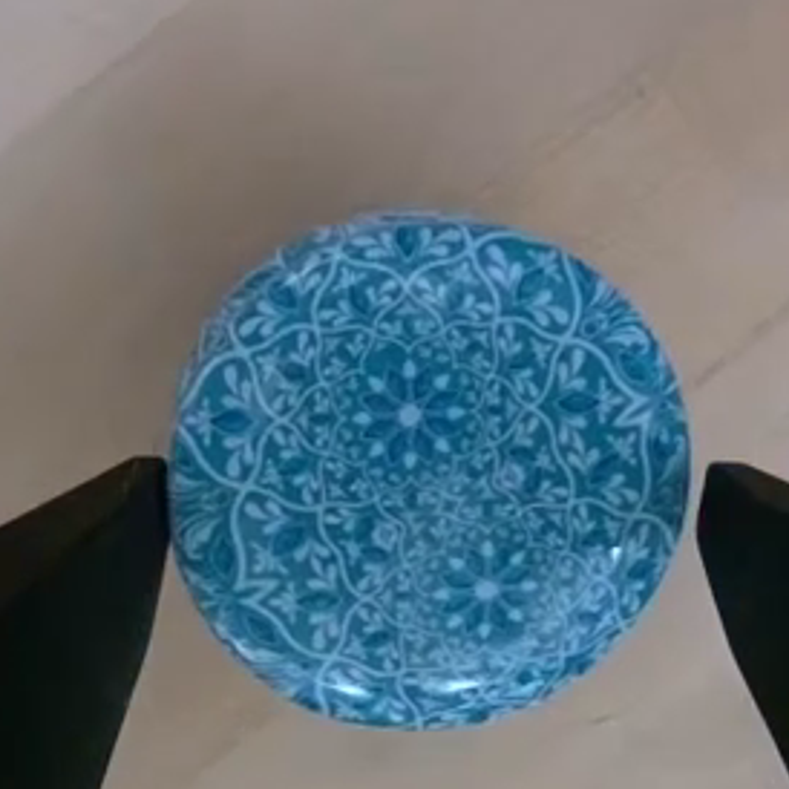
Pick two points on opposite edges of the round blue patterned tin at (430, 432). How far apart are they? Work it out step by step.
Physical size ~ 6.0 cm
Opposite edges: (430, 214), (430, 727)
Apparent size = 727 - 214 = 513 px
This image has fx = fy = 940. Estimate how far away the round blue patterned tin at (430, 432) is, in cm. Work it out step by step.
Depth = focal length * physical size / apparent size = 940 * 6.0 / 513 = 11.0 cm
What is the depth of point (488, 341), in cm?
10.8
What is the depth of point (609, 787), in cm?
16.3
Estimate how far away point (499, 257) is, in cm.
10.9
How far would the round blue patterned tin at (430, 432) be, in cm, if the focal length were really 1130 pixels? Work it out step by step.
Depth = focal length * physical size / apparent size = 1130 * 6.0 / 513 = 13.2 cm
